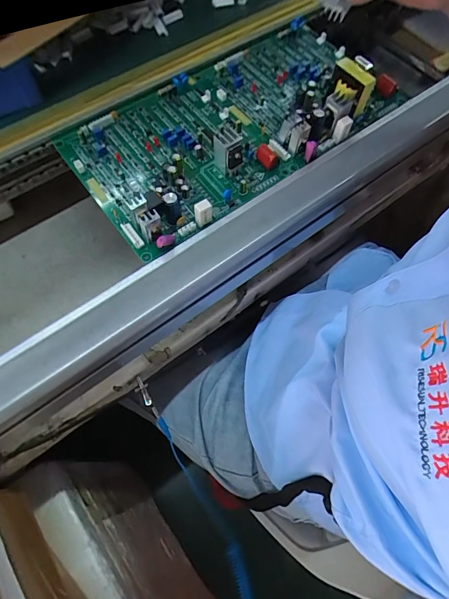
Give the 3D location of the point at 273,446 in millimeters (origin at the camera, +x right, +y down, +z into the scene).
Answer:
(53, 161, 402)

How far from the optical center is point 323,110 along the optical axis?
1.240 feet

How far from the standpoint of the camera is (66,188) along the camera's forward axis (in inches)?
17.72

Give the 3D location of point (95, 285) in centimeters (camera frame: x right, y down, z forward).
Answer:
(-15.4, -1.7, 44.0)

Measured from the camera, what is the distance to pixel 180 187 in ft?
1.176

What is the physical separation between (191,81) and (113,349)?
1.079ft

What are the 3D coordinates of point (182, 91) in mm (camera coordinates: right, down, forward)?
(-49, -240, 424)

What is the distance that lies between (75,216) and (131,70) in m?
0.188

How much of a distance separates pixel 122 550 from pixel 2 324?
34.7cm

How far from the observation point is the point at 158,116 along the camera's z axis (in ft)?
1.345

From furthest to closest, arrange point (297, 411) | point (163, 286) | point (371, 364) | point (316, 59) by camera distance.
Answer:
point (316, 59) > point (297, 411) > point (163, 286) > point (371, 364)

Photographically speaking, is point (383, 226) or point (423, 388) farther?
point (383, 226)

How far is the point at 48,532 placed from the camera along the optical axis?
1.437 ft

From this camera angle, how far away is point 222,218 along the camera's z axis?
34.2cm

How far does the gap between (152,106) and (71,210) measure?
17.2 cm

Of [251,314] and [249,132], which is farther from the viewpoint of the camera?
[251,314]

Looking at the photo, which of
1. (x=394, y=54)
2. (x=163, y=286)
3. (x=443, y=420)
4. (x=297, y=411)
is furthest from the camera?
(x=394, y=54)

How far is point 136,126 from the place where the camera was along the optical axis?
40.4 cm

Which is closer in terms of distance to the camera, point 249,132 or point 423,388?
point 423,388

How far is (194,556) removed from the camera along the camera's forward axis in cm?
91.5

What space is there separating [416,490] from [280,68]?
455 mm

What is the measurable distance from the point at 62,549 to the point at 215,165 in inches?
18.63

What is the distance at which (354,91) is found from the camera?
37.9 cm
